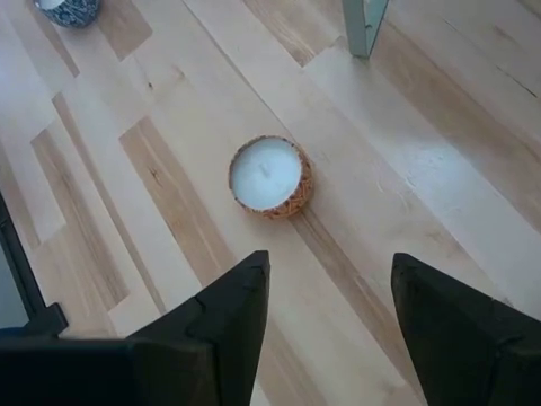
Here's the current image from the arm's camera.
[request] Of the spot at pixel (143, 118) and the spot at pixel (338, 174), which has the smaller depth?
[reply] the spot at pixel (338, 174)
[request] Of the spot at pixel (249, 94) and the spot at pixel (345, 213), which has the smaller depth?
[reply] the spot at pixel (345, 213)
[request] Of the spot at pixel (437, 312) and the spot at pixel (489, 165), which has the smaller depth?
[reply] the spot at pixel (437, 312)
